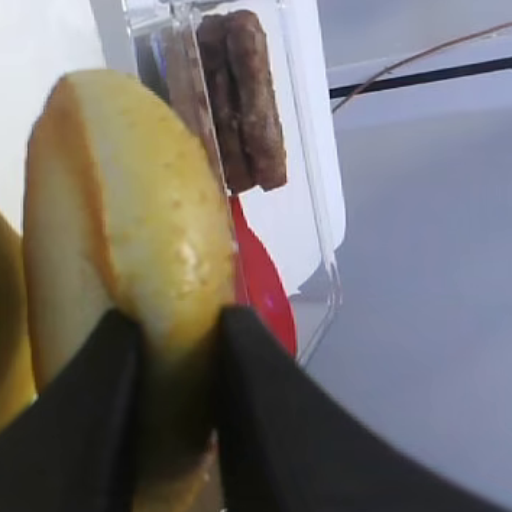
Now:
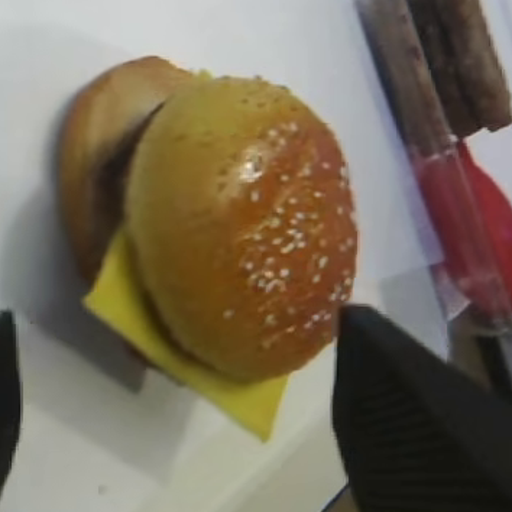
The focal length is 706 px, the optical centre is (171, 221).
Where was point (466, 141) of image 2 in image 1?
[239, 196]
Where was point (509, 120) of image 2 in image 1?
[283, 181]
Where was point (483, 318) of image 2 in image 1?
hidden
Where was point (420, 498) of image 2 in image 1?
on the gripper
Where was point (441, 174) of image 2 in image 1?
hidden
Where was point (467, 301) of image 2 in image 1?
hidden
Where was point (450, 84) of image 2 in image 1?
[232, 138]
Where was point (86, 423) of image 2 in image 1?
out of view
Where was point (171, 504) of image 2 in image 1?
out of view
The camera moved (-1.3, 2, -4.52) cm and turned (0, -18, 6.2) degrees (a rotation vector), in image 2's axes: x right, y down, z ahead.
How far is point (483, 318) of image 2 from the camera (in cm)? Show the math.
Same point in image 1: hidden, so can't triangulate
Estimated depth ≈ 35.1 cm
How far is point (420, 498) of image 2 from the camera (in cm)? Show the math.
Same point in image 1: it moves with the camera, so can't triangulate
Estimated depth ≈ 8.7 cm
